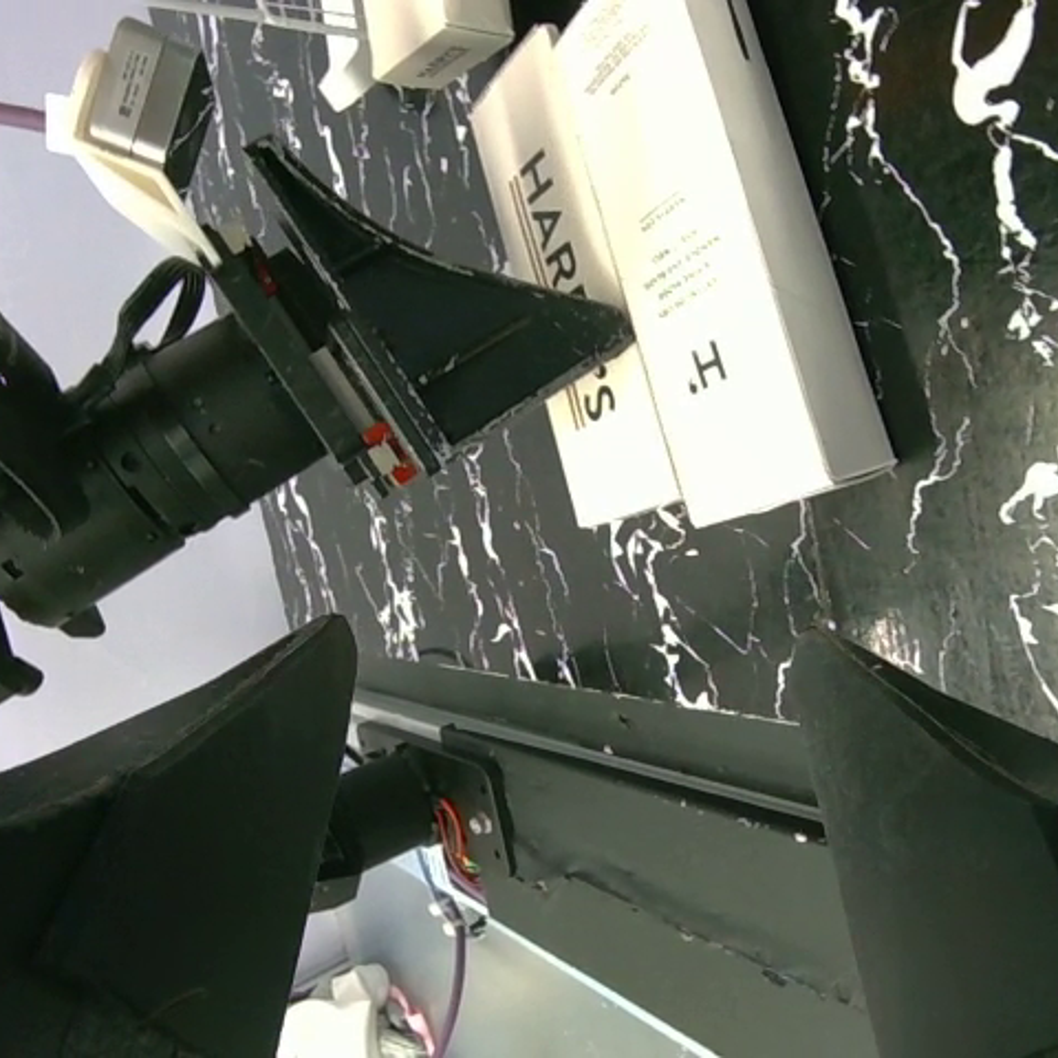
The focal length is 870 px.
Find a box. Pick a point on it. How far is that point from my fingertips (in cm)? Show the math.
Where the fingertips would meet: pixel (564, 651), depth ~ 14.9 cm
Box: pixel (770, 417), depth ~ 24.1 cm
Forward = object depth - fingertip depth = 24.1 - 14.9 = 9.2 cm
Right of the fingertips ~ 5.6 cm
Down from the fingertips ~ -5.3 cm
Straight-line distance = sqrt(forward**2 + right**2 + down**2) = sqrt(9.2**2 + 5.6**2 + (-5.3)**2) = 12.0 cm
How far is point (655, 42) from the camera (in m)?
0.245
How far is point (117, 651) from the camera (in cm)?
74.7
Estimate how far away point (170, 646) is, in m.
0.770
